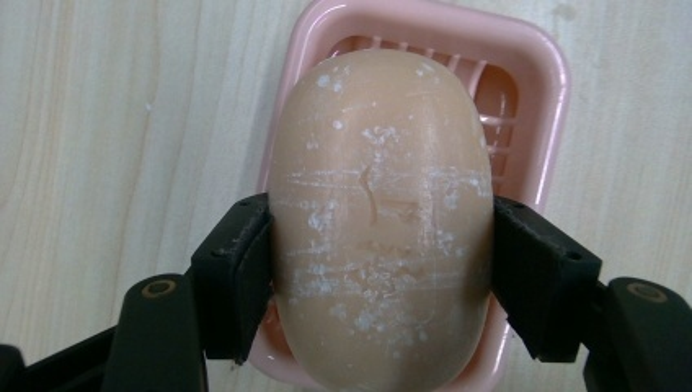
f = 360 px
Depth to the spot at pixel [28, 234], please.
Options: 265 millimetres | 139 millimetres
139 millimetres
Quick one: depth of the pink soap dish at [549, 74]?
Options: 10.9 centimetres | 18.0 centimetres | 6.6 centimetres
10.9 centimetres
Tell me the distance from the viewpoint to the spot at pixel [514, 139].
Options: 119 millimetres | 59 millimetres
119 millimetres
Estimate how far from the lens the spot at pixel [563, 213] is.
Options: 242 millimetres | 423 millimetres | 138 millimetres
138 millimetres
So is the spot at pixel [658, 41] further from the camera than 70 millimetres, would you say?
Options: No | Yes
Yes
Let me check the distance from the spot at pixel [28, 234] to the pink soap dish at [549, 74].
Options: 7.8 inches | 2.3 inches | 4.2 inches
7.8 inches
